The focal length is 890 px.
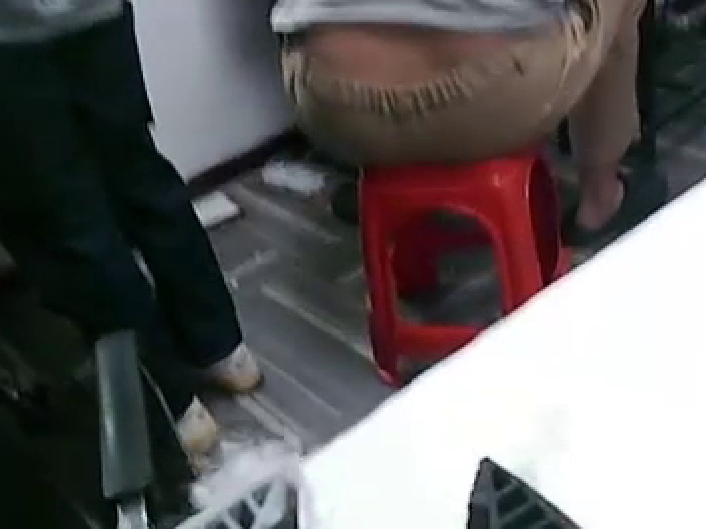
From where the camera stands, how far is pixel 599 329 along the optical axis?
50.1 centimetres

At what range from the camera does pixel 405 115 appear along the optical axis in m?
1.223

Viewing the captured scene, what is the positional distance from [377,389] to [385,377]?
0.120 ft

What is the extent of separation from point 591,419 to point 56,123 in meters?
0.932

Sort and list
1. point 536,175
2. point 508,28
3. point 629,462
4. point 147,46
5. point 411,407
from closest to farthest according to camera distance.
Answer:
point 629,462, point 411,407, point 508,28, point 536,175, point 147,46

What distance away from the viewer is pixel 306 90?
125.7cm

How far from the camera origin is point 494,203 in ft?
4.123

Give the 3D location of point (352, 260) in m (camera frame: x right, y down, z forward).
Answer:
(-0.002, -0.008, 1.783)

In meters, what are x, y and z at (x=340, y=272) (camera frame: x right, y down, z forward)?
(-0.025, 0.016, 1.759)

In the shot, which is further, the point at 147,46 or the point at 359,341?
the point at 147,46

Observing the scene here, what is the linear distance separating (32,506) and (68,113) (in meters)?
0.823

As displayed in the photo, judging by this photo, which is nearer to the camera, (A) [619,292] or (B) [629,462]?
(B) [629,462]

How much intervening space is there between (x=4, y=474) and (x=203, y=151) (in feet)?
5.294

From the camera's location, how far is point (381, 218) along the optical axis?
52.36 inches

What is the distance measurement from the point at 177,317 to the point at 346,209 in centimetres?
55.4

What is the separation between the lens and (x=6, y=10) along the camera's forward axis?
41.80 inches

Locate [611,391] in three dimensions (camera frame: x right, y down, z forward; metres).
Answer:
(0.134, 0.066, 0.461)

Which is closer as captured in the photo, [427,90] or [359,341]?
[427,90]

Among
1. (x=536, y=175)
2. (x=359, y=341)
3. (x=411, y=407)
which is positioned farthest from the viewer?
(x=359, y=341)

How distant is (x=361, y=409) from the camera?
141.2 cm

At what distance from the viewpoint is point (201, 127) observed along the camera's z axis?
78.68 inches

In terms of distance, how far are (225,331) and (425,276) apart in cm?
36.9

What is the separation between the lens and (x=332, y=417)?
4.648ft
